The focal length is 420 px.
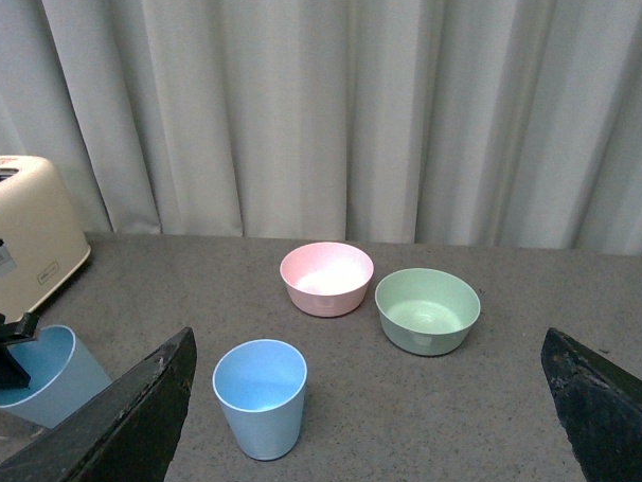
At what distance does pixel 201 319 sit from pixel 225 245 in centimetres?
18.1

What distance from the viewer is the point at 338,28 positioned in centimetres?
53.5

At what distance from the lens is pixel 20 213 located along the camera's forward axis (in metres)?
0.510

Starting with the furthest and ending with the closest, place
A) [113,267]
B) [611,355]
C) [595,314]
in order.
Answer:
[113,267] → [595,314] → [611,355]

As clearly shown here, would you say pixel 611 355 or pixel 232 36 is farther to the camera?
pixel 232 36

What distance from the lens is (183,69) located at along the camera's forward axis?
557mm

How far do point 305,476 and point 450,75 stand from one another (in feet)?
1.727

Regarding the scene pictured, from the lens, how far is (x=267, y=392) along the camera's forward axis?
0.403 meters

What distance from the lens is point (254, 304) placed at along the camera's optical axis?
0.554 meters

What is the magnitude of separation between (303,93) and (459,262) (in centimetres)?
33.5

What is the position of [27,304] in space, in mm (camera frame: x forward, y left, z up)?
(525, 367, -79)

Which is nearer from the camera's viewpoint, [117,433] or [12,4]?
[117,433]

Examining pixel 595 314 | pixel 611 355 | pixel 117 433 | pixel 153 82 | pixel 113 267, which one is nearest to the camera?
pixel 117 433

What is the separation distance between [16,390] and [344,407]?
29.5cm

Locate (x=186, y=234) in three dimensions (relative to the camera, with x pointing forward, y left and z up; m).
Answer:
(0.716, 0.227, 0.011)

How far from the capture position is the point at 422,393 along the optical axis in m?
0.426

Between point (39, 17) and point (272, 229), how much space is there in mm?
425

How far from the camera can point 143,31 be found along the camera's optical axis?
0.562 m

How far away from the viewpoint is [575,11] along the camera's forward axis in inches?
20.84

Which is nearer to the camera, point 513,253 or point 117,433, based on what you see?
point 117,433

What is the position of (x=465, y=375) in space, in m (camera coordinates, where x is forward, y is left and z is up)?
(0.445, -0.154, -0.144)

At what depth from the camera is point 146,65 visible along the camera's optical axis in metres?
0.584

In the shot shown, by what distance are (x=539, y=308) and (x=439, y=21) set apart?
395 millimetres
